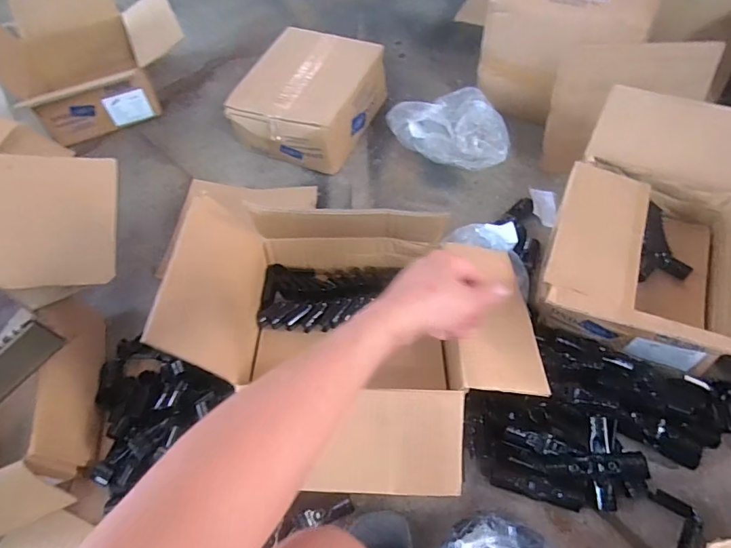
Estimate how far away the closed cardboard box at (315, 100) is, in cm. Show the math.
Edges: (347, 37), (269, 155)
Actual span ≈ 34.8 cm
Span in the image = sqrt((347 - 269)^2 + (155 - 37)^2) = 141 px
Focal length ≈ 460 px
Distance = focal length * actual span / span in the image = 460 * 34.8 / 141 = 113.5 cm
